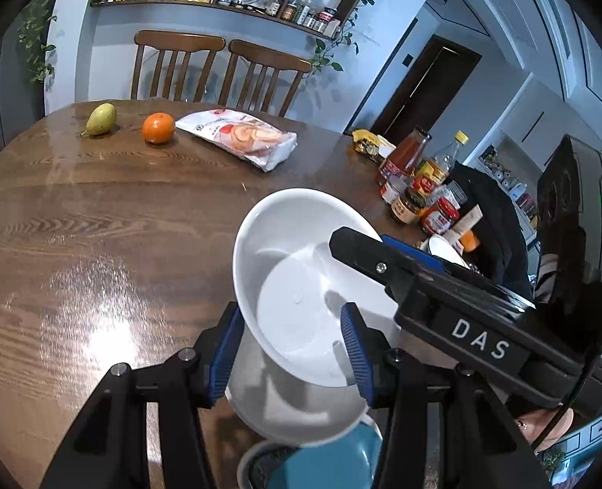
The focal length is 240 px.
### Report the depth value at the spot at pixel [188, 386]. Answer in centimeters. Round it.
The camera is 6 cm from the spot at pixel [188, 386].

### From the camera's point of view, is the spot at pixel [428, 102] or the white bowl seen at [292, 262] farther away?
The spot at pixel [428, 102] is further away.

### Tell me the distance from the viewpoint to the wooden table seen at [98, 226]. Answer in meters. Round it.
Looks like 0.21 m.

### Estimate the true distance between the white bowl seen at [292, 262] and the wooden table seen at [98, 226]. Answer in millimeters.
approx 240 mm

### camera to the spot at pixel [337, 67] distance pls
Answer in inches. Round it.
Roughly 42 in from the viewpoint.

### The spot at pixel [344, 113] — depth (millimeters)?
Roughly 1461 mm.

